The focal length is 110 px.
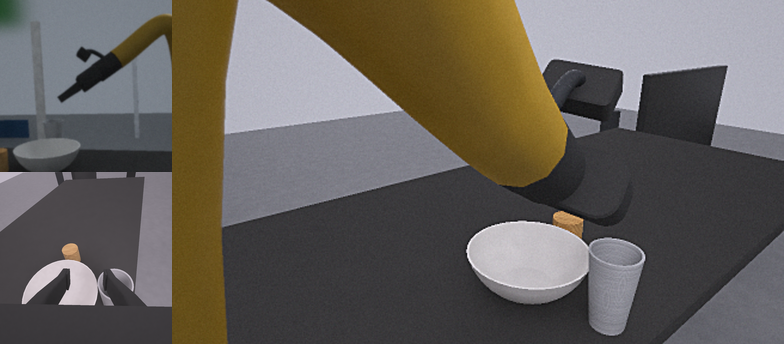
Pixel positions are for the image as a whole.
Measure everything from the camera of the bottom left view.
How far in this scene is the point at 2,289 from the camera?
0.355 meters

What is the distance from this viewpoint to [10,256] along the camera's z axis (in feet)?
1.488

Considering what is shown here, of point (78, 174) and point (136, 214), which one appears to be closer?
point (136, 214)

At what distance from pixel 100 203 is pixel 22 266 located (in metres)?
0.534

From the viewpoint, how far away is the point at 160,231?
1.356m

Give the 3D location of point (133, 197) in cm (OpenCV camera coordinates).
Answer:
(27.4, -34.9, 64.5)

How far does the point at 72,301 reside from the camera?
299 millimetres

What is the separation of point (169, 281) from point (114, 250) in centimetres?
85.0

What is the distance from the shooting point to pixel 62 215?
2.024ft

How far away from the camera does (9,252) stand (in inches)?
18.58

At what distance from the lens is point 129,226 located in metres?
0.482

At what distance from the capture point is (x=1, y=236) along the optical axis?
1.820 ft

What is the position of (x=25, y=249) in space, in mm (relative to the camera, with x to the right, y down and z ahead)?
(-255, -34, 468)

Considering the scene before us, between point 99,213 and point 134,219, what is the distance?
0.181m

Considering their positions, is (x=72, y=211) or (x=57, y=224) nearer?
(x=57, y=224)

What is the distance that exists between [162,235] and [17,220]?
4.786 ft

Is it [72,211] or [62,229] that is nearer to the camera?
[62,229]

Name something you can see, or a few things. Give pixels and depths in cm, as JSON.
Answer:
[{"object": "cylinder", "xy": [71, 252], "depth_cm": 34.3}]
